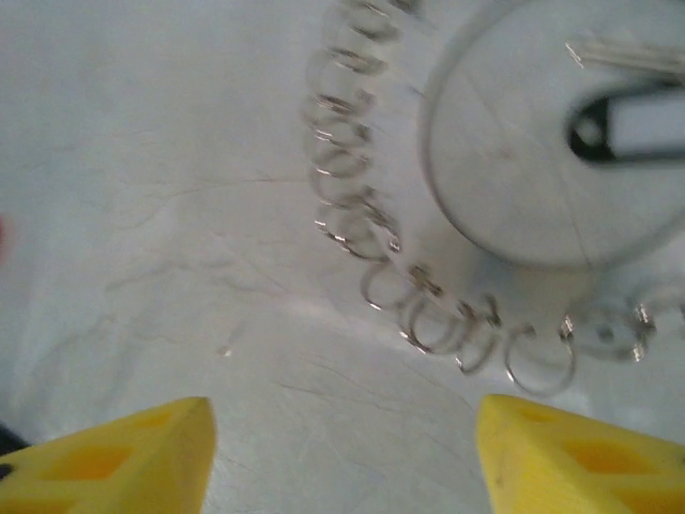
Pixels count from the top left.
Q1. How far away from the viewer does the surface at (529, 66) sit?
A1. 13.1 cm

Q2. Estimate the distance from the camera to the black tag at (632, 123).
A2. 12.3 cm

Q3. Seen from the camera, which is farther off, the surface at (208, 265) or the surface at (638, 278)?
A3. The surface at (208, 265)

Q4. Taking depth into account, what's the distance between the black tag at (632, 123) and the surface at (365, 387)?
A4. 13.7 cm

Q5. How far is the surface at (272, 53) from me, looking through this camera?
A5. 16.9 cm

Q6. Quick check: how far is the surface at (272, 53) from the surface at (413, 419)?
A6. 16.2 cm

